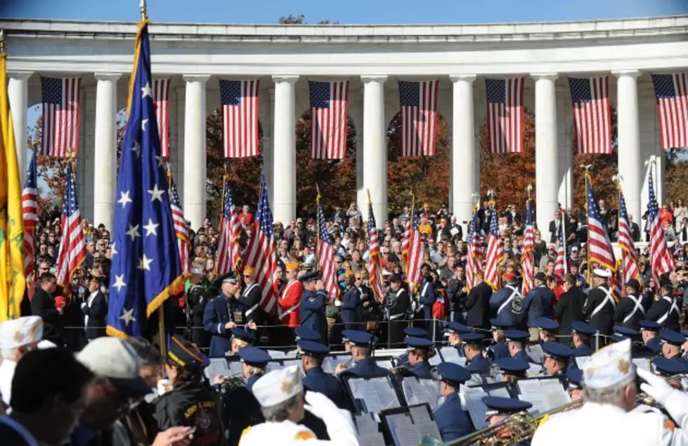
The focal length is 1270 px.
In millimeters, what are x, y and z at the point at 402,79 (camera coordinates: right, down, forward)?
(2994, -7341, 65312)

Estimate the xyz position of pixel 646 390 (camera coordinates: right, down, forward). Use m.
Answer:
(2.25, 1.24, 9.47)

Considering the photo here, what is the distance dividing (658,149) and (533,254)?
29319mm

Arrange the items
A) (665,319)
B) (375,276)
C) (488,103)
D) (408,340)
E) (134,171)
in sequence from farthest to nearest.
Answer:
1. (488,103)
2. (375,276)
3. (665,319)
4. (408,340)
5. (134,171)

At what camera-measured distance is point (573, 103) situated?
62781 mm

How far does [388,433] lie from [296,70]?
50341 mm

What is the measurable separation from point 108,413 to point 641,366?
14399 millimetres

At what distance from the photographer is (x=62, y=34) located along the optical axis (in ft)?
207

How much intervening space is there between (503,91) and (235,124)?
1350 centimetres

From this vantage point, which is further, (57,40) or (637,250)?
(57,40)

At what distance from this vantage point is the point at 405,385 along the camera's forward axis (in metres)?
18.0

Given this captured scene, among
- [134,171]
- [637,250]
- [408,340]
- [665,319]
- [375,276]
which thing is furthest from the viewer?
[637,250]

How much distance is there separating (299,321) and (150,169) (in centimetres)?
1561

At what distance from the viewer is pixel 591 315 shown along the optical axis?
31.1 metres

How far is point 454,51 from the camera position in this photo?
64.9 m

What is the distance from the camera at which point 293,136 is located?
64188 mm

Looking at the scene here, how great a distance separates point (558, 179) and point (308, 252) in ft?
85.2

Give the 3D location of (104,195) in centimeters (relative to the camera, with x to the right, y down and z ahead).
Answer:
(-1163, -135, 6175)

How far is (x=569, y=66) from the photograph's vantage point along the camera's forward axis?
64125 mm

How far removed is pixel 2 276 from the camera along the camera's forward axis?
642 inches

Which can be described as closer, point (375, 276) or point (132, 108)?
point (132, 108)

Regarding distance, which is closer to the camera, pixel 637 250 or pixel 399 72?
pixel 637 250

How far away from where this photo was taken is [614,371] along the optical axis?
8.59 meters
